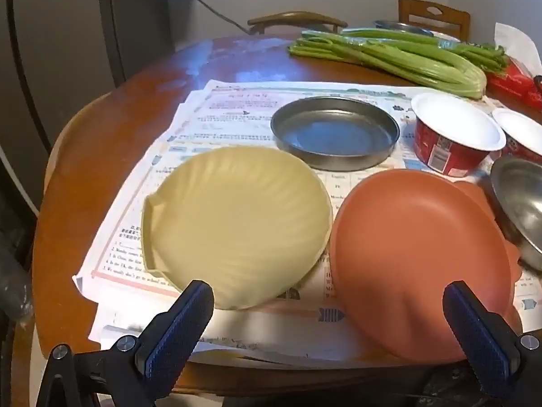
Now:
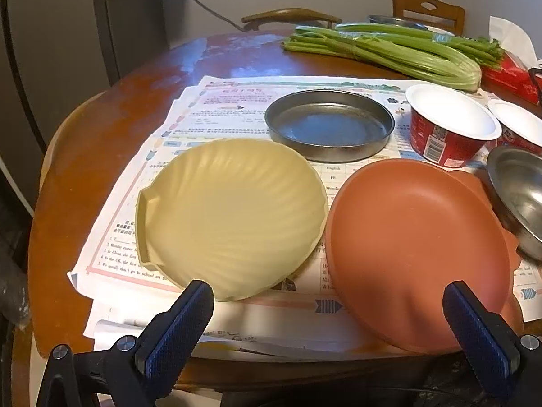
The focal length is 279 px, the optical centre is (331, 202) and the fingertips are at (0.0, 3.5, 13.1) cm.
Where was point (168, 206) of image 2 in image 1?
[174, 212]
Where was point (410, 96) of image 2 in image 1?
[415, 106]
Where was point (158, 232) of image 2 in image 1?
[164, 238]
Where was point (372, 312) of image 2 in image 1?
[374, 320]
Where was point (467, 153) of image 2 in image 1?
[471, 163]
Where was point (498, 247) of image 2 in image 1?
[500, 257]
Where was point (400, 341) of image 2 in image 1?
[400, 349]
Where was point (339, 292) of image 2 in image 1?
[341, 301]
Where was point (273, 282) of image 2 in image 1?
[277, 291]
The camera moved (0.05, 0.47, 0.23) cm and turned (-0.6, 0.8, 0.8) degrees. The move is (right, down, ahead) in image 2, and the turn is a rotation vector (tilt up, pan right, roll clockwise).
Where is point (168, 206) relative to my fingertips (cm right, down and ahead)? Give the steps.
Match in image 1: (174, 212)
Lens distortion: too large to triangulate
Depth: about 19.8 cm
Right of the camera: about -13.2 cm
Down from the camera: about 0.3 cm
From the fingertips = (right, down, depth) - fingertips = (-13.2, 0.3, 19.8) - (0.0, 3.5, 13.1) = (-13.2, -3.2, 6.7) cm
Between the fingers? no
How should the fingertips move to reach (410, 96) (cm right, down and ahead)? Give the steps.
Match in image 1: (415, 106)
Lens distortion: too large to triangulate
Depth: about 25.9 cm
Right of the camera: about 8.0 cm
Down from the camera: about -10.7 cm
From the fingertips = (right, down, depth) - fingertips = (8.0, -10.7, 25.9) - (0.0, 3.5, 13.1) = (8.0, -14.2, 12.8) cm
Between the fingers? no
